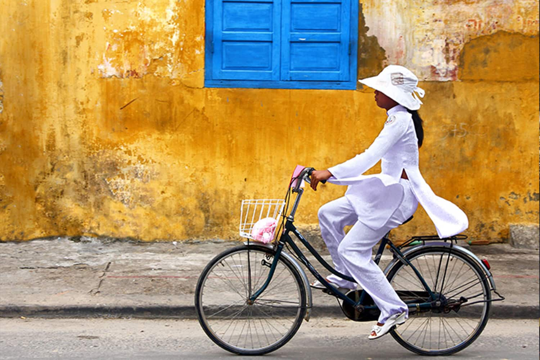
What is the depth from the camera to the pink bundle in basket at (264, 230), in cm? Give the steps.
Edges: (251, 230), (275, 230)
Physical size across the line of sight: about 15.9 cm
Size in pixels = 275 - 251 = 24 px
Focal length: about 690 px
Distance from the camera = focal length * physical size / size in pixels = 690 * 15.9 / 24 = 457.1 cm
